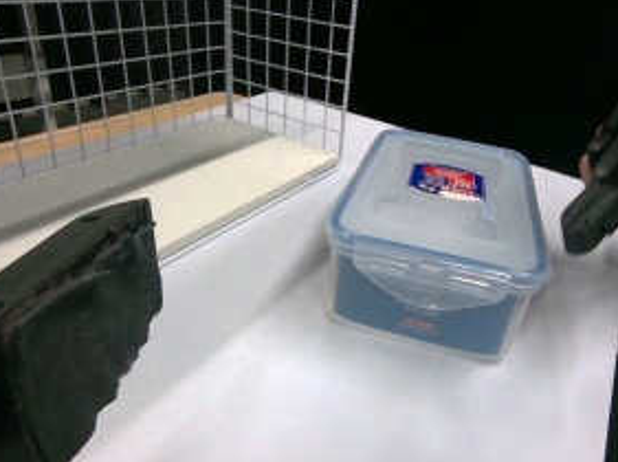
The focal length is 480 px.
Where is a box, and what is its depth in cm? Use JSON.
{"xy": [438, 243], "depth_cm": 26.1}
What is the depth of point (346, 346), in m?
0.28
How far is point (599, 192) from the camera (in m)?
0.27
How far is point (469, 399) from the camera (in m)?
0.25
